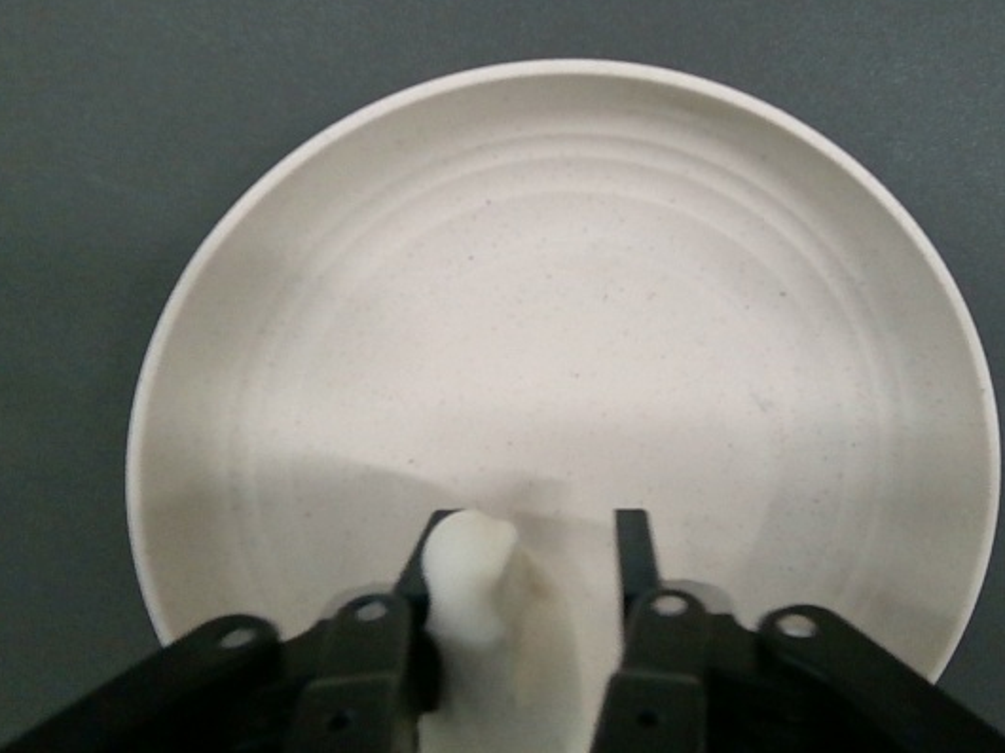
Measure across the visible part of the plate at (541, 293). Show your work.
Actual span: about 18.5 cm
Opposite edges: (164, 313), (998, 452)
Span in pixels = sqrt((998 - 164)^2 + (452 - 313)^2) = 846 px
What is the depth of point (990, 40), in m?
0.18
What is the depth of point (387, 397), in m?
0.18
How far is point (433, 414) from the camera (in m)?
0.18
